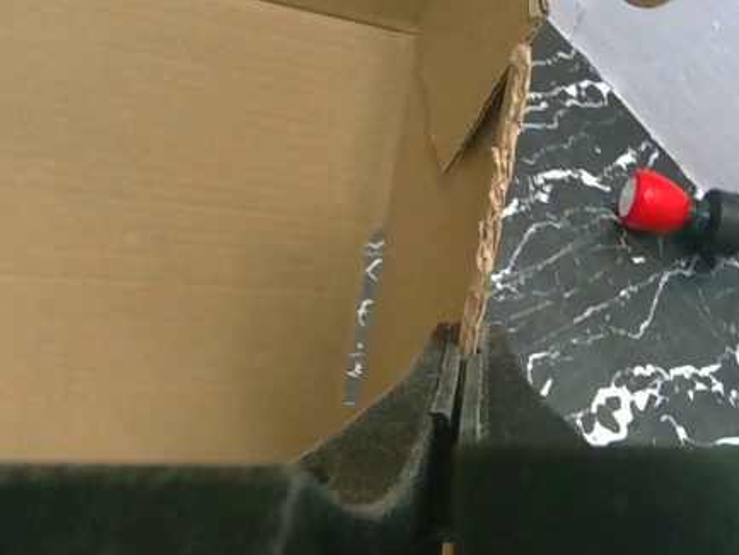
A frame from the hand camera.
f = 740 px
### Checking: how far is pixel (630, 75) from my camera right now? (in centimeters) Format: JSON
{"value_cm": 49.6}

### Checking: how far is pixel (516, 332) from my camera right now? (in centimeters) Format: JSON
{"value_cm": 38.1}

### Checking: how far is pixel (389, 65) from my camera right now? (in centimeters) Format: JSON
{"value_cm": 20.9}

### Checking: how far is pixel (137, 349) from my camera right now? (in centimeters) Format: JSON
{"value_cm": 20.8}

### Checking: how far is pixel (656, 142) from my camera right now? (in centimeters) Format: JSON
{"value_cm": 49.0}

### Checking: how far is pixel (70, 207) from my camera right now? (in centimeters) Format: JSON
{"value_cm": 20.3}

